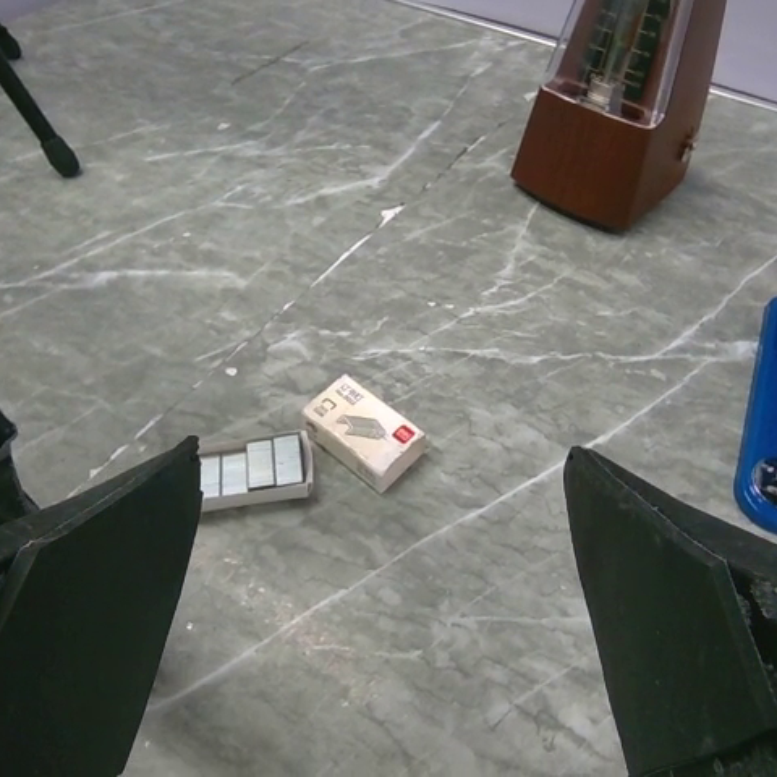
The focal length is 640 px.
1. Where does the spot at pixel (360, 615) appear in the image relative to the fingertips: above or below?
below
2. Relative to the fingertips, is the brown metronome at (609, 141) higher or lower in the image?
higher
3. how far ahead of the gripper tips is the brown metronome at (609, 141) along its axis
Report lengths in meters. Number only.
0.275
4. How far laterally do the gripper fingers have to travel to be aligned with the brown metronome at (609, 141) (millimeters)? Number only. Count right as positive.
126
